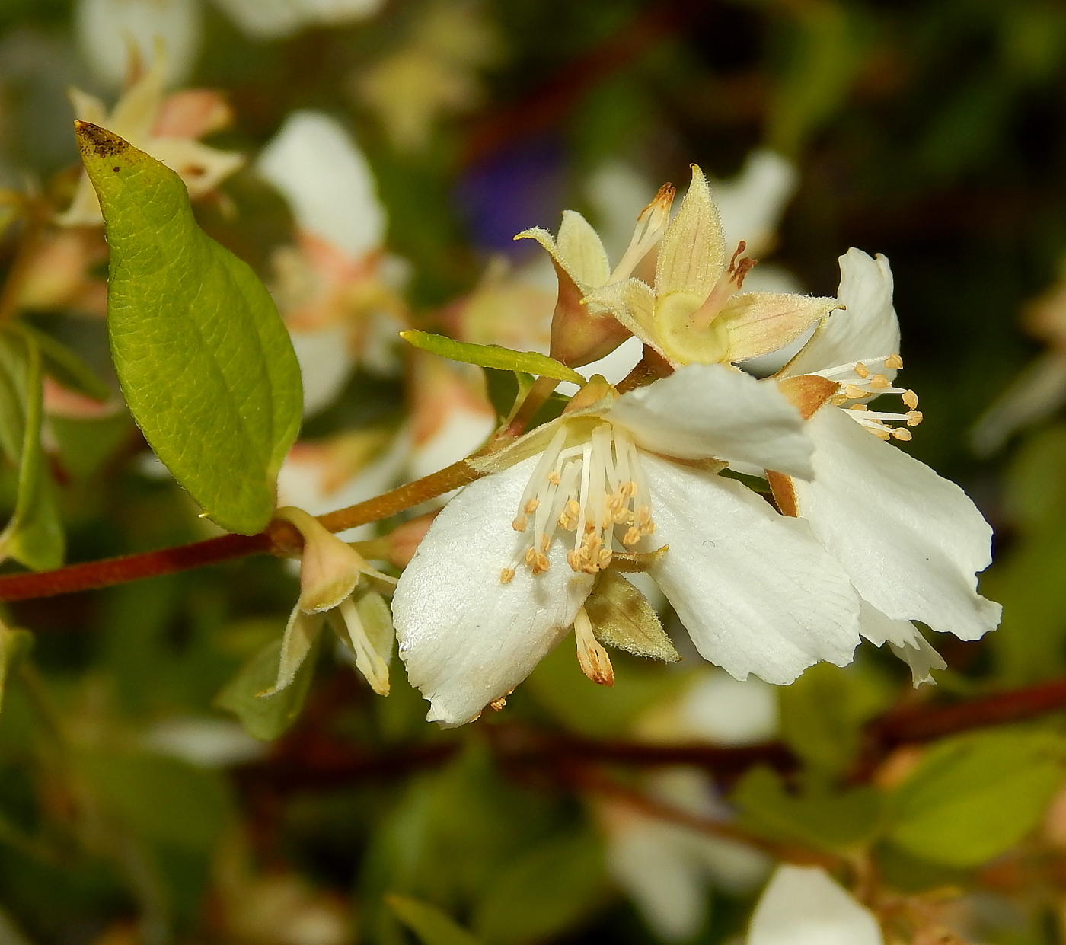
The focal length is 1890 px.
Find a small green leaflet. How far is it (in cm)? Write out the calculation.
Pixel: (194, 340)
Edge pixels: (95, 125), (264, 525)
Apparent span = √((264 − 95)² + (525 − 125)²) = 434 px
Actual span ≈ 2.4 cm
Depth = focal length × actual span ÷ apparent span = 1890 × 2.4 ÷ 434 = 10.5 cm
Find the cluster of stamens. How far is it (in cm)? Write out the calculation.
Pixel: (583, 502)
Edge pixels: (506, 582), (632, 441)
Apparent span = √((632 − 506)² + (582 − 441)²) = 189 px
Actual span ≈ 1.0 cm
Depth = focal length × actual span ÷ apparent span = 1890 × 1.0 ÷ 189 = 10.0 cm
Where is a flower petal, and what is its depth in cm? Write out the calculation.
Pixel: (476, 606)
Edge pixels: (450, 723), (518, 463)
Apparent span = √((518 − 450)² + (723 − 463)²) = 269 px
Actual span ≈ 1.5 cm
Depth = focal length × actual span ÷ apparent span = 1890 × 1.5 ÷ 269 = 10.5 cm
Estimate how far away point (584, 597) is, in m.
0.10
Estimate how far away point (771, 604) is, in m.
0.10
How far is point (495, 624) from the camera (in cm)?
10.4
